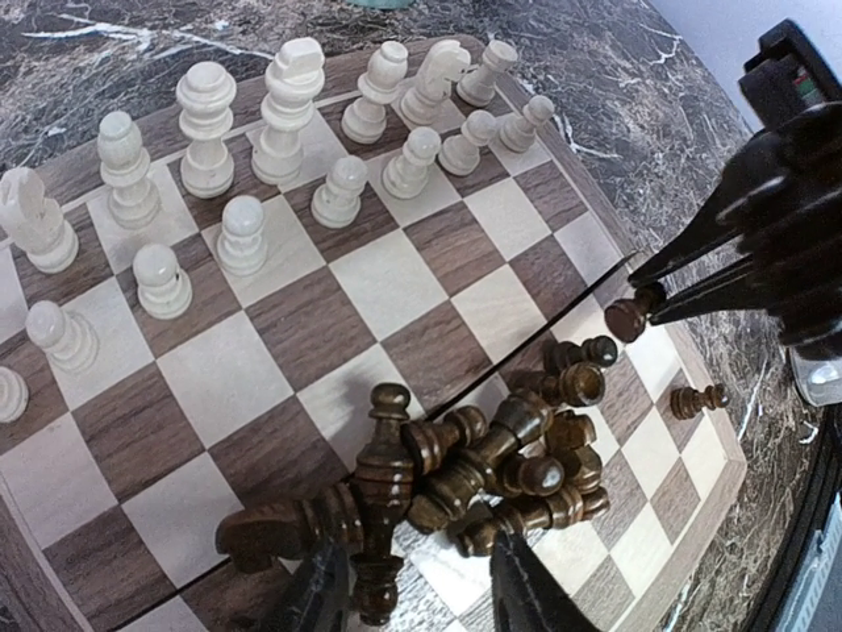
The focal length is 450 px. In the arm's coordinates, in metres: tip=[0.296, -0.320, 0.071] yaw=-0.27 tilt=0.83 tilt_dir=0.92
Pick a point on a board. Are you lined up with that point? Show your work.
Board: at (229, 407)
Spot straight below the gripper: (389, 544)
Error right in the image ≈ -0.043 m
Error up in the image ≈ 0.037 m
Image right, in the arm's axes = (cos(yaw), sin(yaw)) = (cos(-0.27), sin(-0.27)) = (0.964, -0.267)
Image up, in the arm's axes = (-sin(yaw), cos(yaw)) = (0.267, 0.964)
Move = error right × image right + error up × image up = -0.043 × (0.964, -0.267) + 0.037 × (0.267, 0.964) = (-0.032, 0.047) m
New position = tip + move = (0.296, -0.320) + (-0.032, 0.047) = (0.264, -0.273) m
Length of the move = √((-0.032)² + 0.047²) = 0.057 m
Lined up (within 0.02 m)? 0.057 ≥ 0.02, so no
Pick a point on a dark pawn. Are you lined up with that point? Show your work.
Dark pawn: at (688, 402)
Spot straight below the gripper: (389, 544)
Error right in the image ≈ 0.140 m
Error up in the image ≈ 0.040 m
Image right, in the arm's axes = (cos(yaw), sin(yaw)) = (cos(-0.27), sin(-0.27)) = (0.964, -0.267)
Image up, in the arm's axes = (-sin(yaw), cos(yaw)) = (0.267, 0.964)
Move = error right × image right + error up × image up = 0.140 × (0.964, -0.267) + 0.040 × (0.267, 0.964) = (0.146, 0.001) m
New position = tip + move = (0.296, -0.320) + (0.146, 0.001) = (0.442, -0.319) m
Length of the move = √(0.146² + 0.001²) = 0.146 m
Lined up (within 0.02 m)? 0.146 ≥ 0.02, so no
